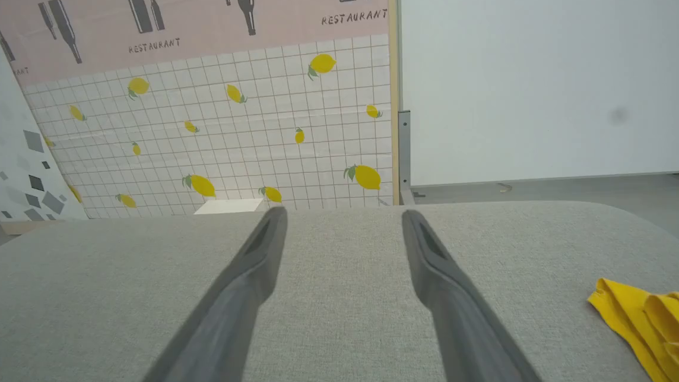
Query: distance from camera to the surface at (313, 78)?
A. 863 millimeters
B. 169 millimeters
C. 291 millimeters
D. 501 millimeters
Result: A
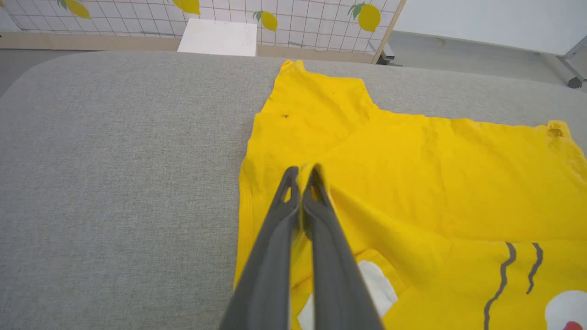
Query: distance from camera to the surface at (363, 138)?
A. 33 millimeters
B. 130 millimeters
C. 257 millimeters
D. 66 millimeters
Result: C
